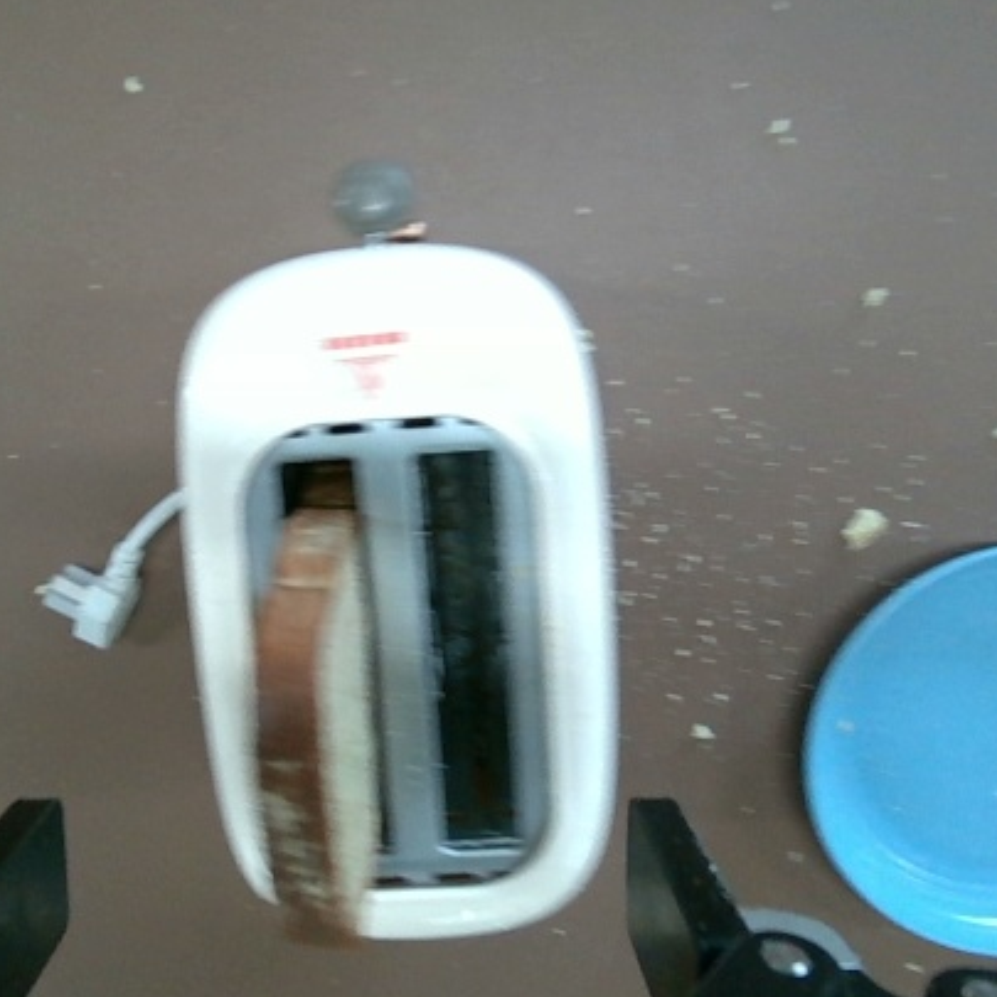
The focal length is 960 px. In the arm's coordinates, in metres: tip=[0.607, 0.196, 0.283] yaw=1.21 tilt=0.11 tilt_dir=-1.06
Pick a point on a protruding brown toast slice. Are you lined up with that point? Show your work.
Protruding brown toast slice: pixel (316, 720)
Where the gripper would land: (404, 590)
Offset right in the picture: about -0.016 m
Offset up in the picture: about -0.008 m
Picture right, in the arm's axes = (cos(yaw), sin(yaw)) = (cos(1.21), sin(1.21)) = (0.353, 0.936)
Picture up, in the arm's axes = (-sin(yaw), cos(yaw)) = (-0.936, 0.353)
Move = offset right * picture right + offset up * picture up = -0.016 * (0.353, 0.936) + (-0.008) * (-0.936, 0.353) = (0.002, -0.018) m
New position = tip + move = (0.607, 0.196) + (0.002, -0.018) = (0.609, 0.178) m
Length of the move = sqrt(0.002^2 + (-0.018)^2) = 0.018 m
Lined up (within 0.02 m)? 0.018 < 0.02, so yes
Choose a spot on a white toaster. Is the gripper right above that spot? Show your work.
White toaster: pixel (562, 424)
Where the gripper would land: (404, 590)
Offset right in the picture: about 0.047 m
Offset up in the picture: about 0.051 m
Picture right, in the arm's axes = (cos(yaw), sin(yaw)) = (cos(1.21), sin(1.21)) = (0.353, 0.936)
Picture up, in the arm's axes = (-sin(yaw), cos(yaw)) = (-0.936, 0.353)
Move = offset right * picture right + offset up * picture up = 0.047 * (0.353, 0.936) + 0.051 * (-0.936, 0.353) = (-0.031, 0.062) m
New position = tip + move = (0.607, 0.196) + (-0.031, 0.062) = (0.576, 0.258) m
Length of the move = sqrt((-0.031)^2 + 0.062^2) = 0.069 m
Lined up (within 0.02 m)? 0.069 >= 0.02, so no
